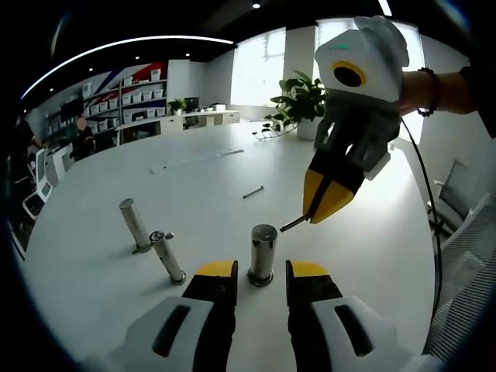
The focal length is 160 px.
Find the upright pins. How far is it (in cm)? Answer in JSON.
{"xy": [263, 251], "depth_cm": 11.8}
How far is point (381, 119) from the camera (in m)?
0.104
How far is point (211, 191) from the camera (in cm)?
28.9
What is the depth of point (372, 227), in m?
0.218
